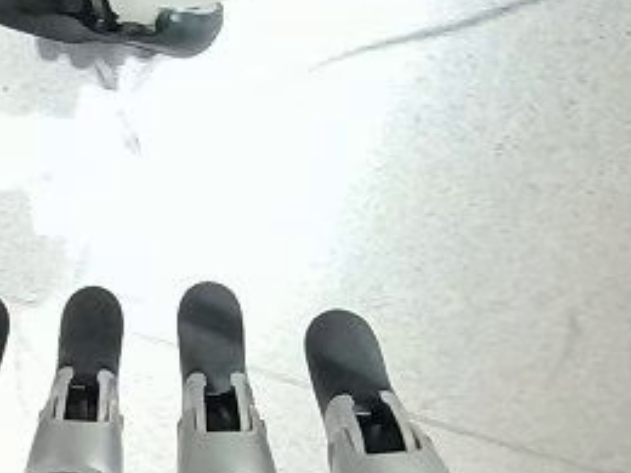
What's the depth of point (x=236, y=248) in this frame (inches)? approx. 20.5 inches
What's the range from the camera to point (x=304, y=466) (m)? approx. 0.537 meters
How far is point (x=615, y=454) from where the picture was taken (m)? approx. 0.568 meters
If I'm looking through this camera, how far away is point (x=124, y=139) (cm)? approx. 50.3 centimeters
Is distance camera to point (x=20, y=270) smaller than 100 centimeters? yep
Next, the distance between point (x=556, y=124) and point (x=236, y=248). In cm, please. approx. 21.4 centimeters
